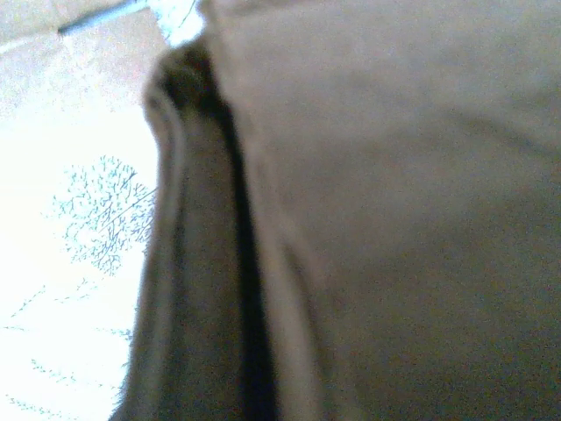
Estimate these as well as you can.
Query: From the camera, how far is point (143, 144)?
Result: Approximately 16.5cm.
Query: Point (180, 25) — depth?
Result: I'd estimate 16.0cm.
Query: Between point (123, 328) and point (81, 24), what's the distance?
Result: 14.6cm or so.
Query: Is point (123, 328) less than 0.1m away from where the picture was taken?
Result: No
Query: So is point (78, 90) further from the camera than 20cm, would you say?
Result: No
